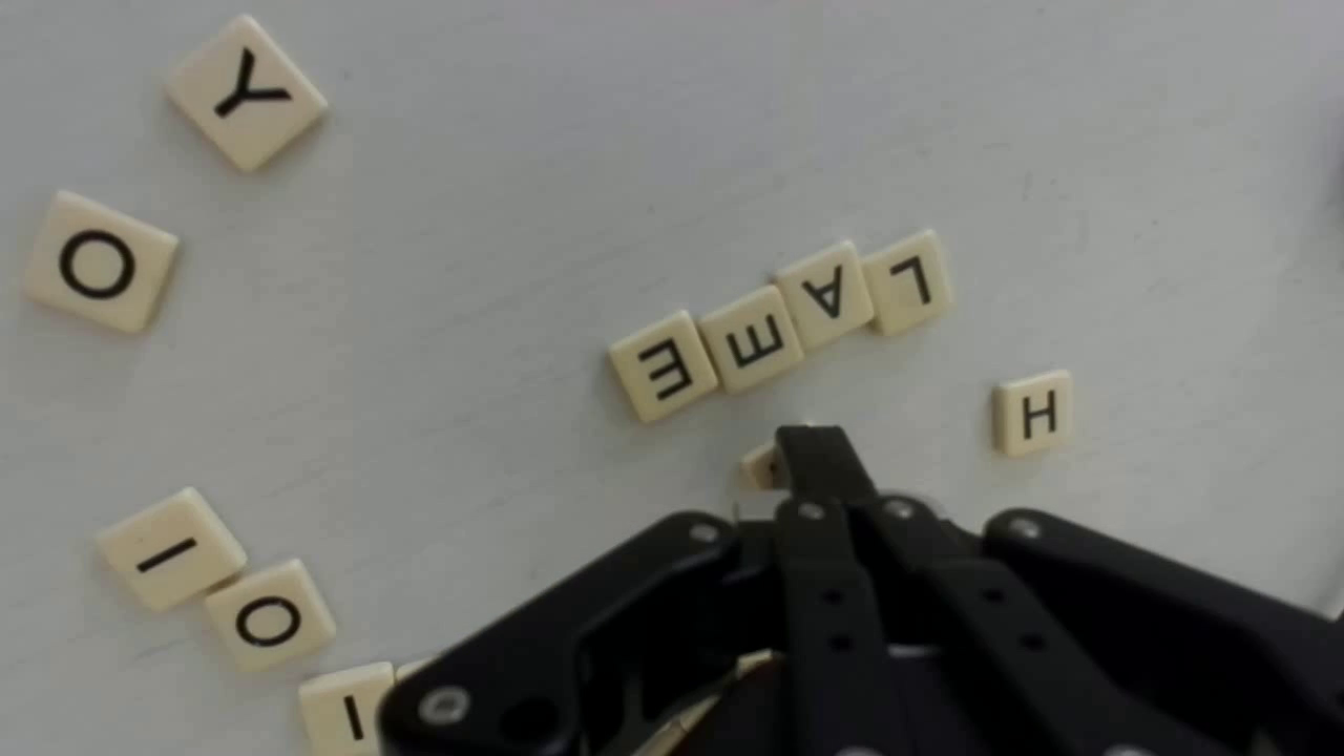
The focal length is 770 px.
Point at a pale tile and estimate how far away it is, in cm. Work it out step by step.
Pixel: (174, 552)
Opposite edges: (150, 508), (194, 593)
Size in pixels = √((194 - 150)² + (593 - 508)²) = 96 px
Physical size ≈ 1.9 cm
Distance = focal length · physical size / size in pixels = 770 · 1.9 / 96 = 15.2 cm
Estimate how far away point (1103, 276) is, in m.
0.188
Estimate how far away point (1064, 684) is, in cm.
8.0
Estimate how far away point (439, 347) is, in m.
0.152
